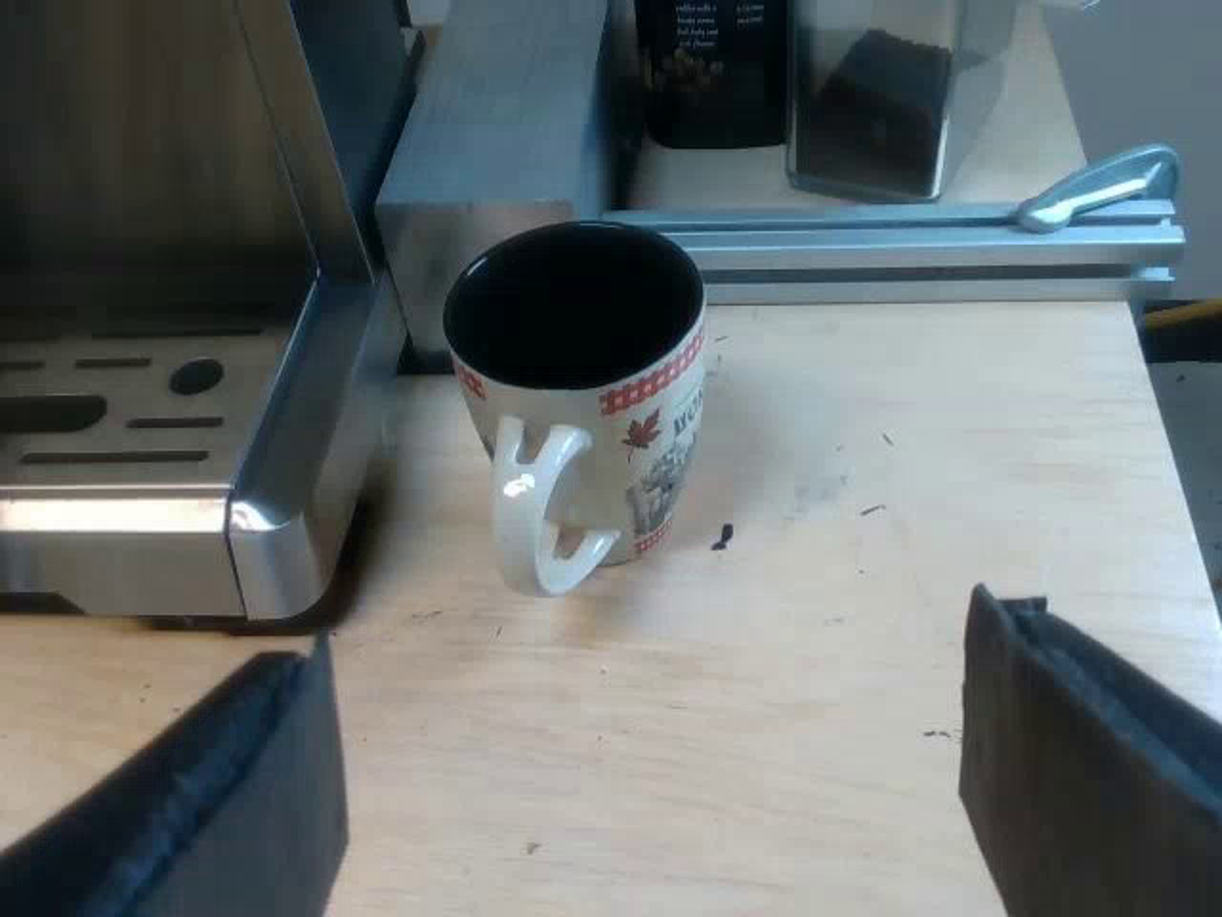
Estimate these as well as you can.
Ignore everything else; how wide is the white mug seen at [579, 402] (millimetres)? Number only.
74
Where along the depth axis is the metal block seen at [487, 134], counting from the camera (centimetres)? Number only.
47.6
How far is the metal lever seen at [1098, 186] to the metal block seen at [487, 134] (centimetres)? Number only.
25.1
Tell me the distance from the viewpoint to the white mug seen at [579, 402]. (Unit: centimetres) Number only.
33.9
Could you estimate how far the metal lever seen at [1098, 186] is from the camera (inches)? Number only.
19.0
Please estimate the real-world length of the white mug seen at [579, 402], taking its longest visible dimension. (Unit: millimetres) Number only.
118
